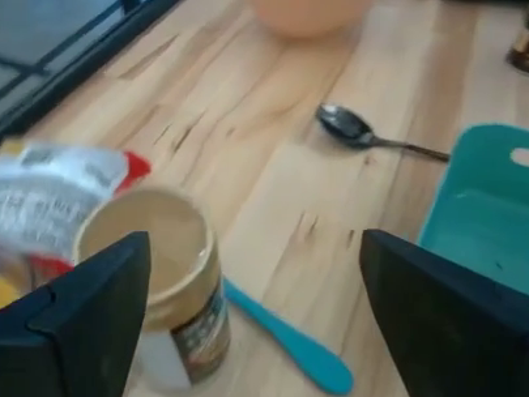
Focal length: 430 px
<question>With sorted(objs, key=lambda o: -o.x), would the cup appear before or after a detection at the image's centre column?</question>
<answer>After</answer>
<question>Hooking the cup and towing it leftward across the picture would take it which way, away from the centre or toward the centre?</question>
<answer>Away from the centre</answer>
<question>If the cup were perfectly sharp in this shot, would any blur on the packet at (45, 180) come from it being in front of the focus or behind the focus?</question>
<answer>Behind the focus</answer>
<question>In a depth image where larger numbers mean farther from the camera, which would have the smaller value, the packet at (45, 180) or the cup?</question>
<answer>The cup</answer>
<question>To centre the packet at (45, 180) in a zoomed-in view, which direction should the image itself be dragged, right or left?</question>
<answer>Right</answer>
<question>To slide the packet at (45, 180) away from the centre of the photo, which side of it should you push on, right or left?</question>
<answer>Right</answer>
